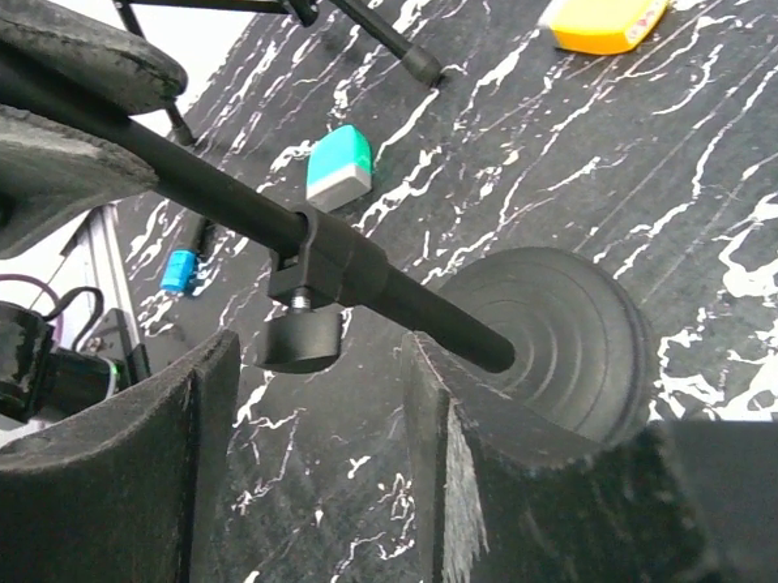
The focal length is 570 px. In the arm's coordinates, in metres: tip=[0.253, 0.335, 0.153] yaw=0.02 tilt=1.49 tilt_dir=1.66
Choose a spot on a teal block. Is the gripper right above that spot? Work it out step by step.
Teal block: pixel (338, 166)
Going straight down, the gripper lands at: (317, 342)
Gap right in the image: about -0.086 m (measured parallel to the ground, though from here the point appears right of the landing spot)
Gap up in the image: about 0.199 m
Image right, in the arm's axes = (cos(yaw), sin(yaw)) = (cos(0.02), sin(0.02)) = (1.000, 0.020)
Image up, in the arm's axes = (-sin(yaw), cos(yaw)) = (-0.020, 1.000)
Move = gap right * image right + gap up * image up = -0.086 * (1.000, 0.020) + 0.199 * (-0.020, 1.000) = (-0.090, 0.197) m
New position = tip + move = (0.253, 0.335) + (-0.090, 0.197) = (0.163, 0.532) m
Distance to move = sqrt((-0.090)^2 + 0.197^2) = 0.217 m
Lined up (within 0.02 m)? 0.217 >= 0.02, so no
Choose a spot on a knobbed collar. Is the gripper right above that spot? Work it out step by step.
Knobbed collar: pixel (315, 283)
Going straight down, the gripper lands at: (317, 342)
Gap right in the image: about 0.005 m
Gap up in the image: about 0.013 m
Image right, in the arm's axes = (cos(yaw), sin(yaw)) = (cos(0.02), sin(0.02)) = (1.000, 0.020)
Image up, in the arm's axes = (-sin(yaw), cos(yaw)) = (-0.020, 1.000)
Move = gap right * image right + gap up * image up = 0.005 * (1.000, 0.020) + 0.013 * (-0.020, 1.000) = (0.005, 0.013) m
New position = tip + move = (0.253, 0.335) + (0.005, 0.013) = (0.258, 0.348) m
Distance to move = sqrt(0.005^2 + 0.013^2) = 0.014 m
Lined up (within 0.02 m)? 0.014 < 0.02, so yes
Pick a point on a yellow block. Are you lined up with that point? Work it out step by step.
Yellow block: pixel (610, 1)
Going straight down, the gripper lands at: (317, 342)
Gap right in the image: about 0.092 m
Gap up in the image: about 0.199 m
Image right, in the arm's axes = (cos(yaw), sin(yaw)) = (cos(0.02), sin(0.02)) = (1.000, 0.020)
Image up, in the arm's axes = (-sin(yaw), cos(yaw)) = (-0.020, 1.000)
Move = gap right * image right + gap up * image up = 0.092 * (1.000, 0.020) + 0.199 * (-0.020, 1.000) = (0.088, 0.201) m
New position = tip + move = (0.253, 0.335) + (0.088, 0.201) = (0.341, 0.536) m
Distance to move = sqrt(0.088^2 + 0.201^2) = 0.219 m
Lined up (within 0.02 m)? 0.219 >= 0.02, so no
